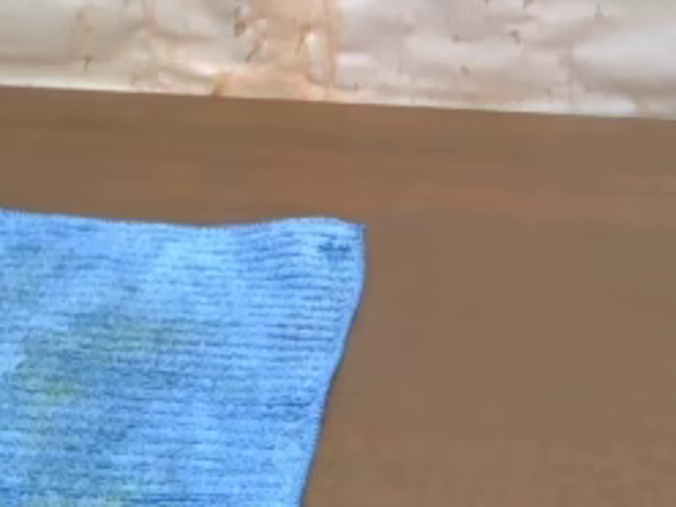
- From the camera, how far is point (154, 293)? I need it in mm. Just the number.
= 419
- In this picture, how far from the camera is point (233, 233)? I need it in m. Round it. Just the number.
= 0.46
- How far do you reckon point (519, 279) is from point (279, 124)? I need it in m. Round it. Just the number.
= 0.22
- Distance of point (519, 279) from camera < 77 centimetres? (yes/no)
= Yes.
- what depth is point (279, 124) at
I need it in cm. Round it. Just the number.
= 59
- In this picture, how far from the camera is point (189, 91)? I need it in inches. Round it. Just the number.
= 25
